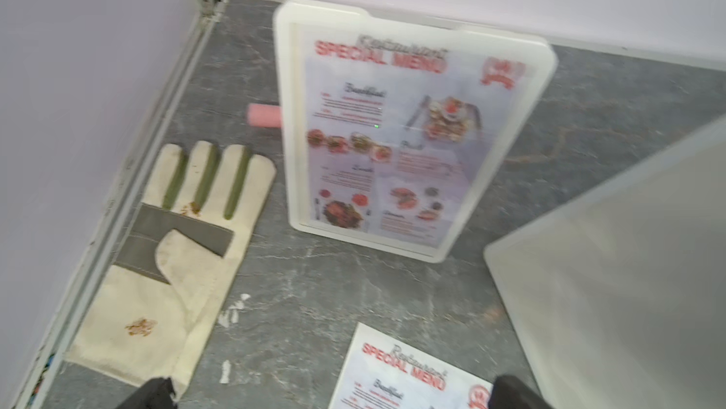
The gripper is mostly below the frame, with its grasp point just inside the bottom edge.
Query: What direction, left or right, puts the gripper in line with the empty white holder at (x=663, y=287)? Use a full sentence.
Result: The empty white holder at (x=663, y=287) is positioned to the gripper's right.
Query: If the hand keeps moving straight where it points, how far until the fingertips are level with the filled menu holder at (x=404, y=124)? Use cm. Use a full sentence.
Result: To be level with the filled menu holder at (x=404, y=124), the gripper must still advance 17.9 cm.
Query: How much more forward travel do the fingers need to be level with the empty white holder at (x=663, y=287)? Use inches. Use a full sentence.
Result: Only counting the approach direction, the empty white holder at (x=663, y=287) is forward of the fingertip plane by 4.1 in.
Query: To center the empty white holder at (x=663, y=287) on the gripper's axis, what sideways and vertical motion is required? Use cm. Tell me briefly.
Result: Shift 21.5 cm to the right and 4.7 cm down.
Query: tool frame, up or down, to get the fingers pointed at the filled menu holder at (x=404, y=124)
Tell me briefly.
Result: It's up.
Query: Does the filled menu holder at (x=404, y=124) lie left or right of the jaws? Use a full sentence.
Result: The filled menu holder at (x=404, y=124) is positioned to the gripper's right.
